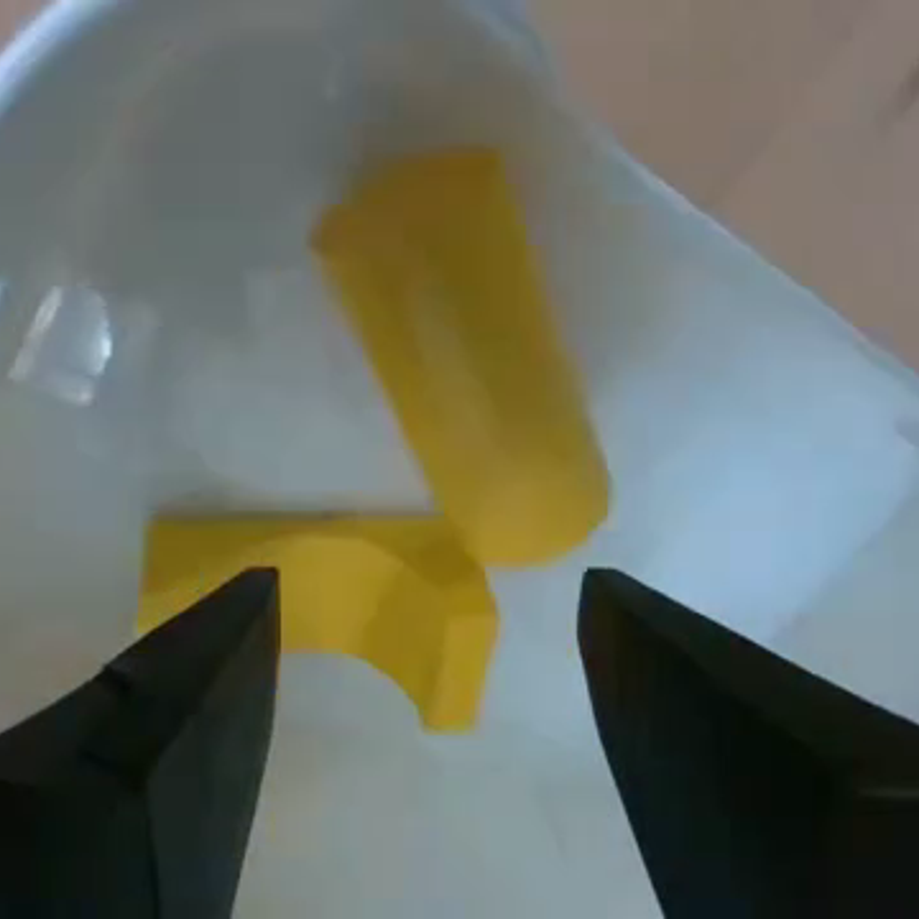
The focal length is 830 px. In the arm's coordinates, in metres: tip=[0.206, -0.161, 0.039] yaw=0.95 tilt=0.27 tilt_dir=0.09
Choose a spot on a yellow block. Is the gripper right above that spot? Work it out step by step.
Yellow block: at (381, 583)
Going straight down, the gripper lands at: (371, 419)
Offset right in the picture ≈ 0.000 m
Offset up in the picture ≈ -0.027 m
Picture right, in the arm's axes = (cos(yaw), sin(yaw)) = (cos(0.95), sin(0.95)) = (0.582, 0.813)
Picture up, in the arm's axes = (-sin(yaw), cos(yaw)) = (-0.813, 0.582)
Move = offset right * picture right + offset up * picture up = 0.000 * (0.582, 0.813) + (-0.027) * (-0.813, 0.582) = (0.022, -0.016) m
Goal = tip + move = (0.206, -0.161) + (0.022, -0.016) = (0.228, -0.177) m
Distance to move = sqrt(0.022^2 + (-0.016)^2) = 0.027 m
Lined up (within 0.02 m)? 0.027 >= 0.02, so no
